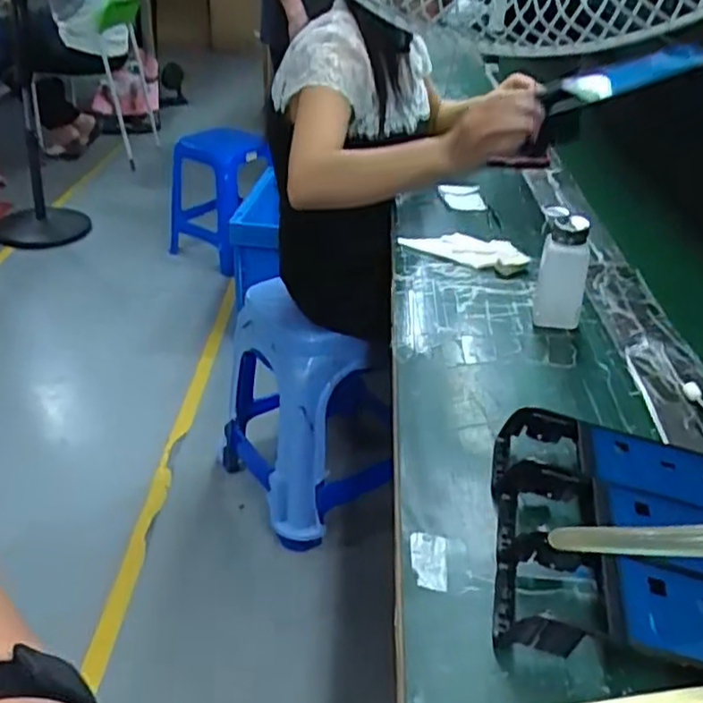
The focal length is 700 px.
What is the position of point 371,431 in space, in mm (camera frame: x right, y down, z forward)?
(44, 177, 1553)

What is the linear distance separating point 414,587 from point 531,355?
387 millimetres

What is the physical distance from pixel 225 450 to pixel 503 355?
97.3 cm

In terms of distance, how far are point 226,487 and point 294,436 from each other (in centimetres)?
34.3

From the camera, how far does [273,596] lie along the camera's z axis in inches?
64.02

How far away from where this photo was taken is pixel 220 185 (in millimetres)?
2281

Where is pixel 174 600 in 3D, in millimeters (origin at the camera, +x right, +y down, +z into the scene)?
(-446, 628, 1772)

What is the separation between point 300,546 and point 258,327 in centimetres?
47.7

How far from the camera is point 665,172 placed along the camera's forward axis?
90.6 cm

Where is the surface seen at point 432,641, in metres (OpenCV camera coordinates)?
(0.058, 0.210, 0.507)

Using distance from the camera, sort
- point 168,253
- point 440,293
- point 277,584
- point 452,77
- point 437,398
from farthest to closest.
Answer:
point 168,253
point 452,77
point 277,584
point 440,293
point 437,398

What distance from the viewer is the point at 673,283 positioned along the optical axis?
42.62 inches

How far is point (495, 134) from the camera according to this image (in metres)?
0.785

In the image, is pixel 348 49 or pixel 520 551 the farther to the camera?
pixel 348 49

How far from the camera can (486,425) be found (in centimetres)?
71.1

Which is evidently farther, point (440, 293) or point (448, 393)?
point (440, 293)

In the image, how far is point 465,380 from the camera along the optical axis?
2.566 ft

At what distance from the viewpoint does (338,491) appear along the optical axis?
149.5 cm

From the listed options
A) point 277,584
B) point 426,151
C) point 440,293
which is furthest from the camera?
point 277,584

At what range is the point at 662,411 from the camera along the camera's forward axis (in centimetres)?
75.0

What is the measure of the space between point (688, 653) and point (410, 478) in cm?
26.7

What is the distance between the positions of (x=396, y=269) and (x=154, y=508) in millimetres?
926

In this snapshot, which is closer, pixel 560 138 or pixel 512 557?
pixel 512 557
